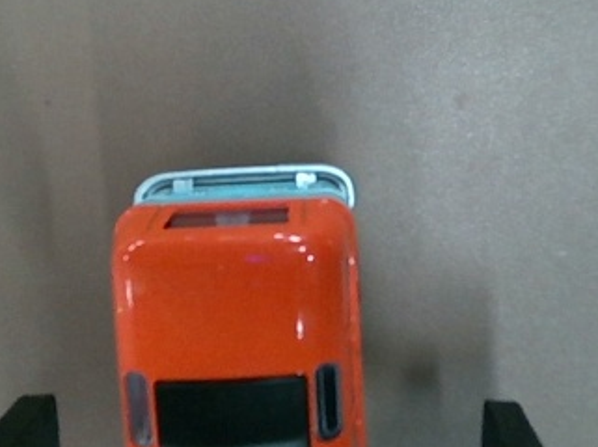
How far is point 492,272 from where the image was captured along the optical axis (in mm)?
178

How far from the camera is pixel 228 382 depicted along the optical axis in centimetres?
12.7

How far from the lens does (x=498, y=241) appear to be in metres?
0.177

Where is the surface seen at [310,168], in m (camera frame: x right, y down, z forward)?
(0.003, -0.013, 0.169)

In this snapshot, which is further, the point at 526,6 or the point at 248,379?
the point at 526,6

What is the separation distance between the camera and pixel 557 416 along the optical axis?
0.184 metres

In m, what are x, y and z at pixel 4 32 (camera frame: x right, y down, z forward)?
(-0.070, -0.045, 0.169)

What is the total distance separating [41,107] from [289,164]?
6.1 centimetres

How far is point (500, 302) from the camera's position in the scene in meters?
0.179

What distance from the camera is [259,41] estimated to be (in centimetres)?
16.9

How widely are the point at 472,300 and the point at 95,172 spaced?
0.097 metres

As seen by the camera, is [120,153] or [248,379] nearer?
[248,379]

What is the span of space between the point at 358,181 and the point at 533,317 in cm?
5.6

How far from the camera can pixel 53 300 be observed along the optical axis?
0.181m

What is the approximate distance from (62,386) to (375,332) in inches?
3.09

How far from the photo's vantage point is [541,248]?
0.177 meters

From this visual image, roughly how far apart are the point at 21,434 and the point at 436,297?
97mm

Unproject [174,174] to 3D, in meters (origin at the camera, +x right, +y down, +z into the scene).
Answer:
(-0.027, -0.011, 0.160)

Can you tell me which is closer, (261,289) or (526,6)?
(261,289)

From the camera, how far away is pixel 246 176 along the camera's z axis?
159 millimetres

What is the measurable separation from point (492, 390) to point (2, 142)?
0.135 m
